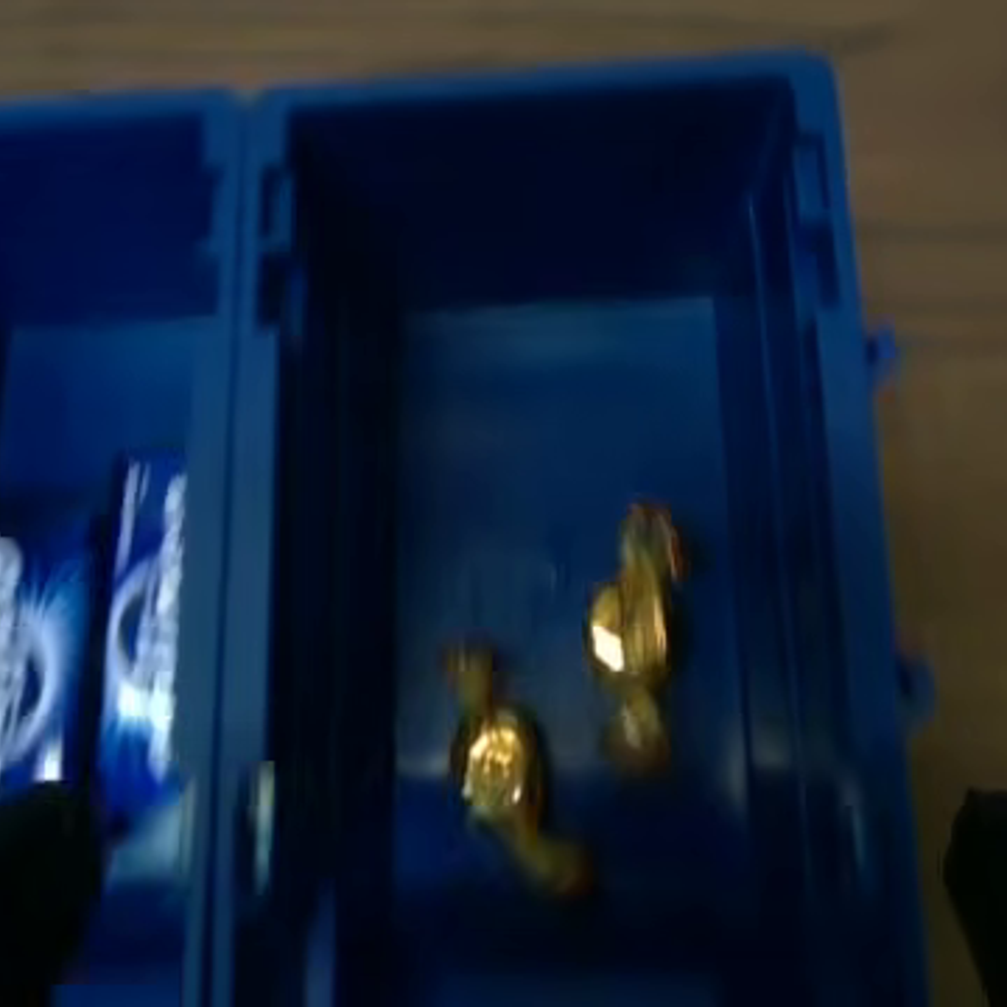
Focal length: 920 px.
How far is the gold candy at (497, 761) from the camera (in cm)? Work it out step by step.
Actual size: about 5.6 cm
Opposite edges: (453, 649), (549, 891)
Size in pixels = sqrt((549 - 453)^2 + (891 - 649)^2) = 260 px
Depth = focal length * actual size / size in pixels = 920 * 5.6 / 260 = 19.8 cm
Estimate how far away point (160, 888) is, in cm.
18.1
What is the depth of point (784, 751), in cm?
16.7
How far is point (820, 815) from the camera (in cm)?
14.6
